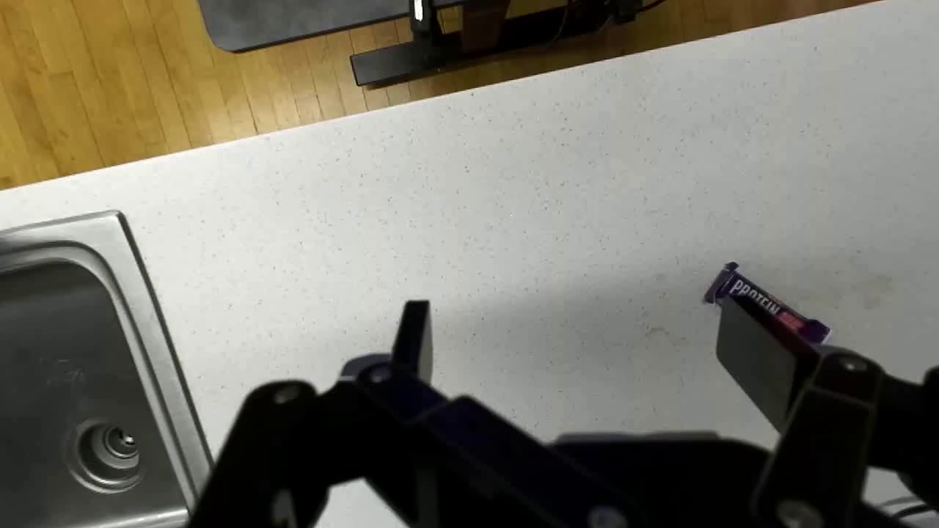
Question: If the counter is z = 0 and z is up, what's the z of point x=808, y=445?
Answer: About 0.485 metres

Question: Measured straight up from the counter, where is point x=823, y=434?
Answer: About 0.483 metres

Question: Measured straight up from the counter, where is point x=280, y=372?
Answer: About 0.000 metres

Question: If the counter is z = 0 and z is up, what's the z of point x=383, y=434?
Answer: About 0.462 metres

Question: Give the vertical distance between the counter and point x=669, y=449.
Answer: About 0.476 metres

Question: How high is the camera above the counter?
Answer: About 0.559 metres

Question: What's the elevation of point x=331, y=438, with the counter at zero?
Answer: About 0.461 metres

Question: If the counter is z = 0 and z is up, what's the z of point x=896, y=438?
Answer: About 0.463 metres

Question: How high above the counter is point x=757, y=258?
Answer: About 0.000 metres

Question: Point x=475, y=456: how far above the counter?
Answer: About 0.485 metres

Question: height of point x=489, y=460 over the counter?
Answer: About 0.486 metres

